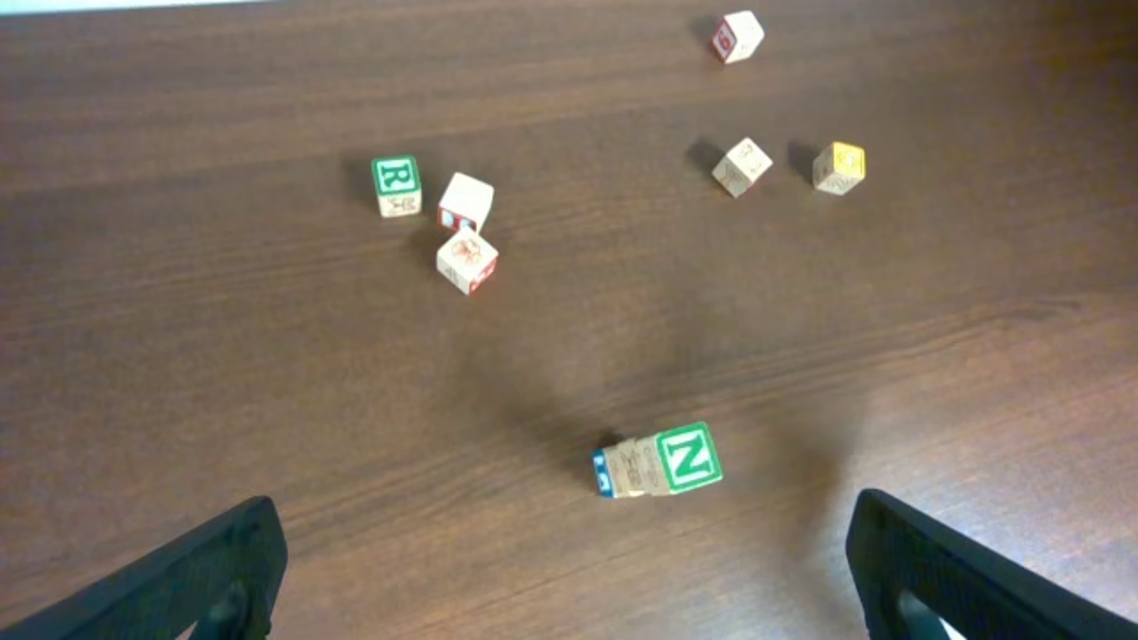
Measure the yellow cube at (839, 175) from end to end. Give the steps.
Actual size ≈ 4.4 cm
Opposite edges: (839, 143), (839, 194)
Size in pixels = 194 - 143 = 51 px
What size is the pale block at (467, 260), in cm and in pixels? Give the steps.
Actual size ≈ 3.6 cm
Opposite edges: (448, 241), (486, 279)
Size in pixels = √((486 - 448)² + (279 - 241)²) = 54 px
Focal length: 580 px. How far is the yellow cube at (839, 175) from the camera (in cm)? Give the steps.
Distance from the camera = focal length × actual size / size in pixels = 580 × 4.4 / 51 = 50.0 cm
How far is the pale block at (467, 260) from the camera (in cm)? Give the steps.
Distance from the camera = focal length × actual size / size in pixels = 580 × 3.6 / 54 = 38.7 cm
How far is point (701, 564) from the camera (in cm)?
39.2
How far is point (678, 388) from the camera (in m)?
0.429
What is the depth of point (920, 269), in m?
0.515
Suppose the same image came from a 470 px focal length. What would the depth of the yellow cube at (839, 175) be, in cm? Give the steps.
Distance from the camera = focal length × actual size / size in pixels = 470 × 4.4 / 51 = 40.5 cm
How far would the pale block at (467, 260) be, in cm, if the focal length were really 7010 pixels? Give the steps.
Distance from the camera = focal length × actual size / size in pixels = 7010 × 3.6 / 54 = 467.3 cm
